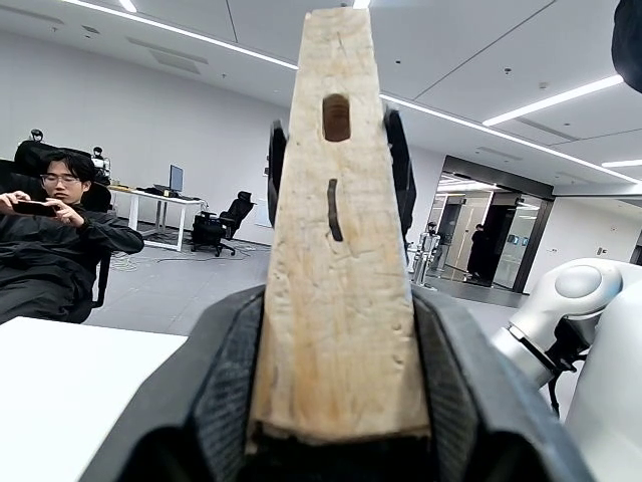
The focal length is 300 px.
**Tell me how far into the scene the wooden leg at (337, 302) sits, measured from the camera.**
78 mm

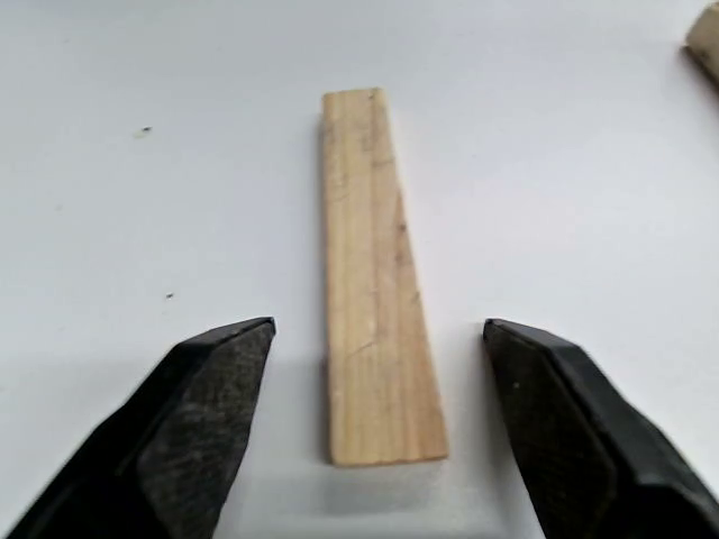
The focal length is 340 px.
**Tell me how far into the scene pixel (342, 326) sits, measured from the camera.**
95 mm

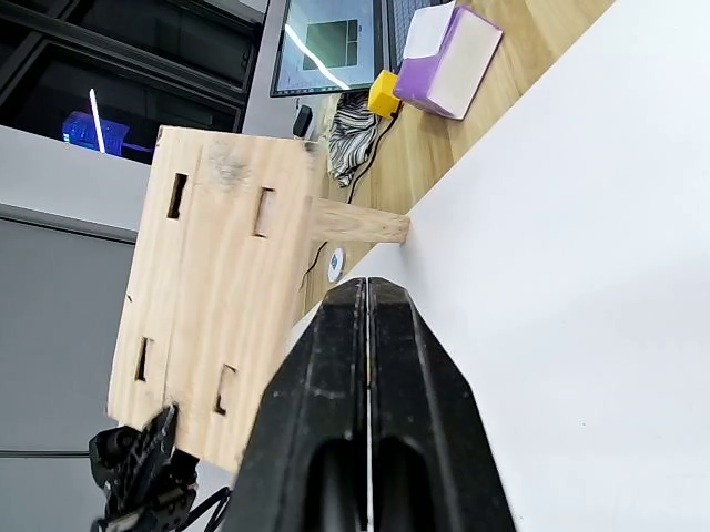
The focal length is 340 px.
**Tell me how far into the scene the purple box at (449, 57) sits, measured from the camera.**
362 mm

